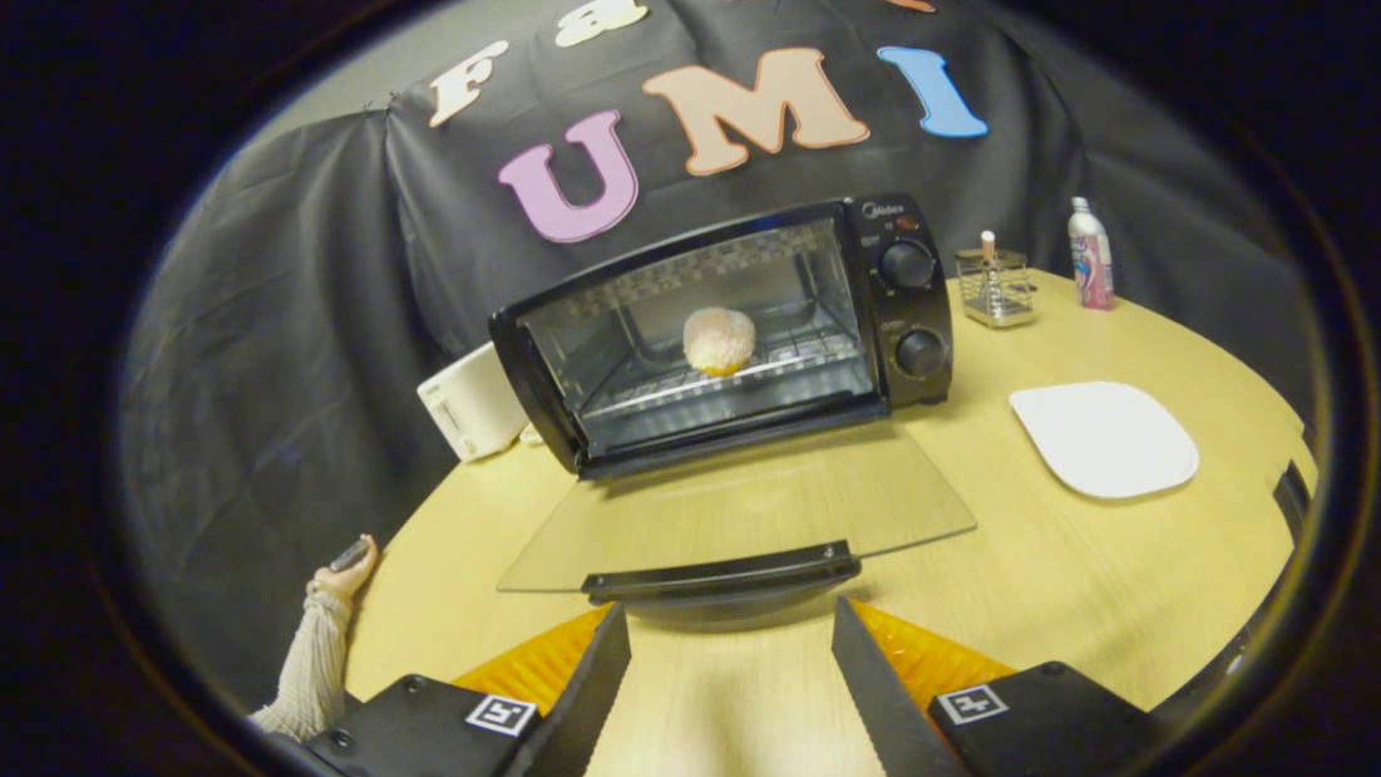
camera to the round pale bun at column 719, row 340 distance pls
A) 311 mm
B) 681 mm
A)
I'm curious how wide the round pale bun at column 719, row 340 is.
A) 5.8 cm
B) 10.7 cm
A)
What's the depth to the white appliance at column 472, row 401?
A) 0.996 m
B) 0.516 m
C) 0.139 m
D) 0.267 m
B)
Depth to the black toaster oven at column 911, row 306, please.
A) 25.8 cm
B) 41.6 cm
A)
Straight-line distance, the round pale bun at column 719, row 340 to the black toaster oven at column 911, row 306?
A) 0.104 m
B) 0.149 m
B)
